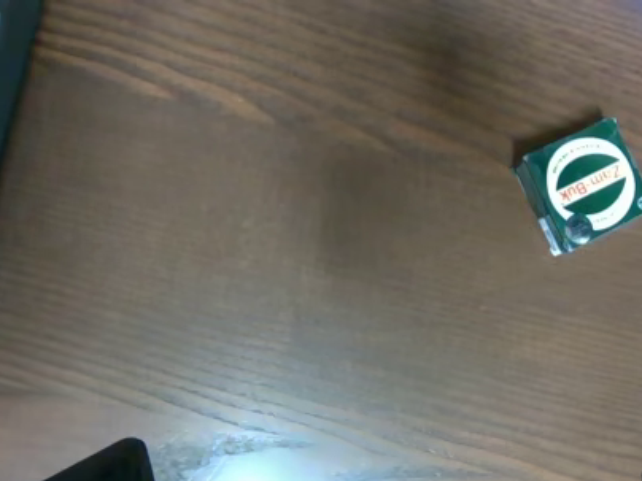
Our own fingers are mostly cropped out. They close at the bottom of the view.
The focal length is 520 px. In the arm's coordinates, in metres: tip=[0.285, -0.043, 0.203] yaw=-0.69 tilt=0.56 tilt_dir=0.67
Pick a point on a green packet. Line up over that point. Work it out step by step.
Green packet: at (583, 184)
Spot straight below the gripper: (345, 376)
Offset right in the image ≈ 0.137 m
Offset up in the image ≈ 0.115 m
Image right, in the arm's axes = (cos(yaw), sin(yaw)) = (cos(-0.69), sin(-0.69)) = (0.771, -0.637)
Image up, in the arm's axes = (-sin(yaw), cos(yaw)) = (0.637, 0.771)
Move = offset right × image right + offset up × image up = 0.137 × (0.771, -0.637) + 0.115 × (0.637, 0.771) = (0.179, 0.001) m
Target = tip + move = (0.285, -0.043) + (0.179, 0.001) = (0.464, -0.042) m
Distance to move = √(0.179² + 0.001²) = 0.179 m
Lined up to begin with (within 0.02 m)? 0.179 ≥ 0.02, so no
